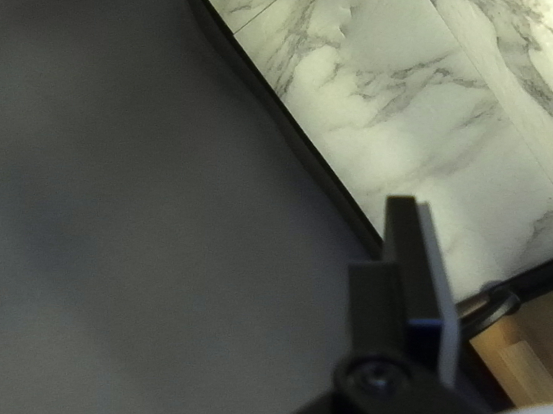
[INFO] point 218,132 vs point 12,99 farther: Point 218,132.
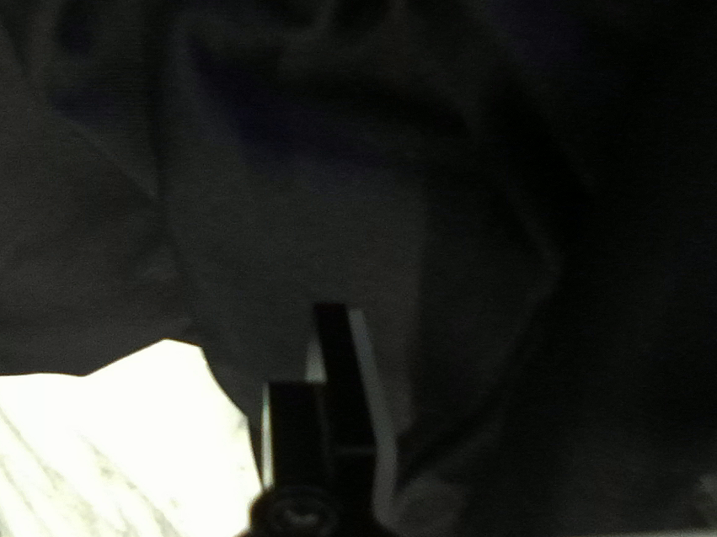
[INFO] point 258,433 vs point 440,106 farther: Point 258,433.
